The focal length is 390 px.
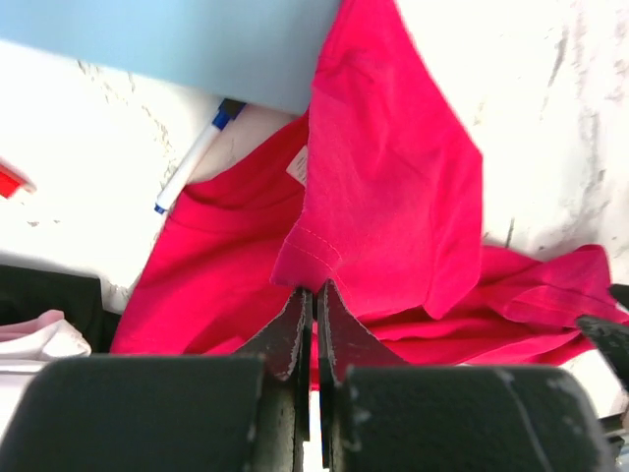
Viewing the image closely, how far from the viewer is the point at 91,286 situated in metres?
0.27

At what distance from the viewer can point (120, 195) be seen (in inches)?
10.34

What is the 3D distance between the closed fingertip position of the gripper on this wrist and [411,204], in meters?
0.15

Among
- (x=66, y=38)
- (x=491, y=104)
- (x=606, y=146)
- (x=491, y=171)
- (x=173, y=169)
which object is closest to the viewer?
(x=66, y=38)

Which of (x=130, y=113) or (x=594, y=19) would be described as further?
(x=594, y=19)

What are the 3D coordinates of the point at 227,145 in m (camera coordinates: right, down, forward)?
(-0.066, -0.066, 0.275)

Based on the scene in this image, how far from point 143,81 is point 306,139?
0.11m

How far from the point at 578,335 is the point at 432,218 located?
0.29m

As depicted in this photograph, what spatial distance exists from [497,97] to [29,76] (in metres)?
0.35

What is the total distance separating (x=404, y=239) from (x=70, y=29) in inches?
9.38

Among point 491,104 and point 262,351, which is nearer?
point 262,351

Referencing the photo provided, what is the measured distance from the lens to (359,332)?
0.09 m

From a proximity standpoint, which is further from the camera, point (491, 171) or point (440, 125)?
point (491, 171)

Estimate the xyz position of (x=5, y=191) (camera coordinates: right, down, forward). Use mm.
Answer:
(-189, -28, 229)

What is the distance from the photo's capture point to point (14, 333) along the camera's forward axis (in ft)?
0.75

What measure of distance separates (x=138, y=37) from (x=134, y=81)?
2.6cm

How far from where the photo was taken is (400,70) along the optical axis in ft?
0.94

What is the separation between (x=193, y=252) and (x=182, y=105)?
10.3 centimetres

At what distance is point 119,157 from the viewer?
10.01 inches

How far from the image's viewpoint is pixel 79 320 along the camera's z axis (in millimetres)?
256

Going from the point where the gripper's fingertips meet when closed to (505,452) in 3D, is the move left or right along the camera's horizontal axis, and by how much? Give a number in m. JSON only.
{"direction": "right", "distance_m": 0.016}

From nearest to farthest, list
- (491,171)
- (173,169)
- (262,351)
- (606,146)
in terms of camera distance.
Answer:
(262,351), (173,169), (491,171), (606,146)

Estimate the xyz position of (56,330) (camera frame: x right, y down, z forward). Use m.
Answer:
(-0.155, 0.055, 0.224)

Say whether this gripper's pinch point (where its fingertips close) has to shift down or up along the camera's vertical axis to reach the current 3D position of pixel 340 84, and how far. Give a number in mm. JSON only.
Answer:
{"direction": "up", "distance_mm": 123}

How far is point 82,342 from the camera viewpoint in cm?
22.9

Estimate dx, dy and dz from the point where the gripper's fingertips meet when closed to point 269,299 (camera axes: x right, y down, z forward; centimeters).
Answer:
(-4.0, 3.3, 17.0)

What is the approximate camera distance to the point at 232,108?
10.21 inches
